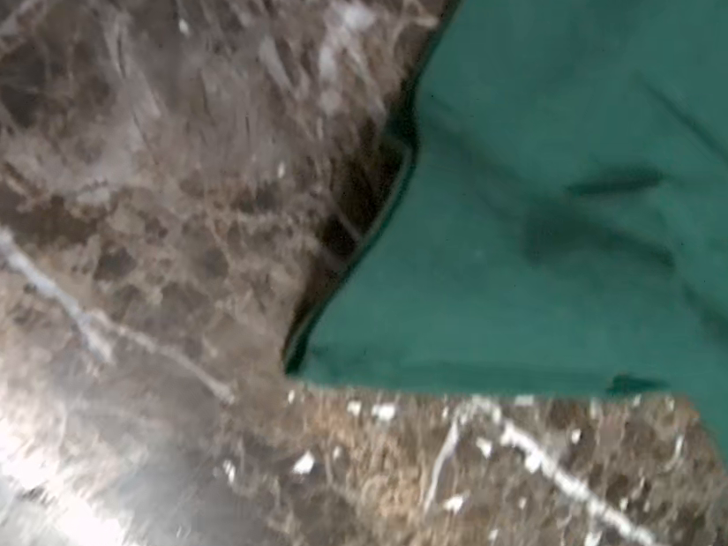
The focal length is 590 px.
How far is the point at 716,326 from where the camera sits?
245mm

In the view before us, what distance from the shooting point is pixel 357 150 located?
16.3 cm

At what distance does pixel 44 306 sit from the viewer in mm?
130

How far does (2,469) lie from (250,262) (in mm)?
82

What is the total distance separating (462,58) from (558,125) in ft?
0.13

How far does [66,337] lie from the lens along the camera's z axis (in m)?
0.13

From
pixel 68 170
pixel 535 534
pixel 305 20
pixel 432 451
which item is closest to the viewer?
pixel 68 170

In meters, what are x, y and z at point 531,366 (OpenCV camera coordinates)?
(0.050, 0.028, 0.197)

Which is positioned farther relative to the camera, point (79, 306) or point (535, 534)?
point (535, 534)

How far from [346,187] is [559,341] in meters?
0.08

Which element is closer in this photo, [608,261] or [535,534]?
[608,261]

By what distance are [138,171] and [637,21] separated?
152 mm

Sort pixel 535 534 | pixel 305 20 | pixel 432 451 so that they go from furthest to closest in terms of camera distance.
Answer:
pixel 535 534 > pixel 432 451 > pixel 305 20

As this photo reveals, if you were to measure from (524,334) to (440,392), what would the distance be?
0.03m

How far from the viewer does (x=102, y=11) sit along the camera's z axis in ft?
0.41

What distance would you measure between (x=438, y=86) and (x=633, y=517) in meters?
0.21

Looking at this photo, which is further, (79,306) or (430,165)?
(430,165)

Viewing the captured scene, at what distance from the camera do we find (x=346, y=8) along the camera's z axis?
152 millimetres

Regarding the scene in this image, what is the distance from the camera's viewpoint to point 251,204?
0.15 meters

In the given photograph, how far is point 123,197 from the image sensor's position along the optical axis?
13.4 cm

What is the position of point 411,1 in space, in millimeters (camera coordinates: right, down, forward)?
(10, -63, 161)

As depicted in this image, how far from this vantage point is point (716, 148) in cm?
23.3

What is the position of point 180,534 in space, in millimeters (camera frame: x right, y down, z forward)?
(-55, 73, 164)
